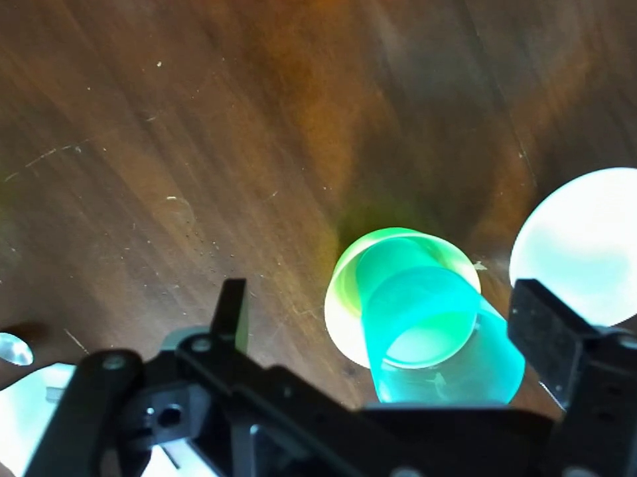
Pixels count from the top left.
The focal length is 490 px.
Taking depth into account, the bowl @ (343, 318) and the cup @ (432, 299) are 0.122 m apart.
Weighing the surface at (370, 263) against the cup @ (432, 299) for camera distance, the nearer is the cup @ (432, 299).
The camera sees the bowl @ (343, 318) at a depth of 0.400 m.
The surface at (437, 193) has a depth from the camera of 0.393 m.
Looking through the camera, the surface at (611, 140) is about 0.391 m away.
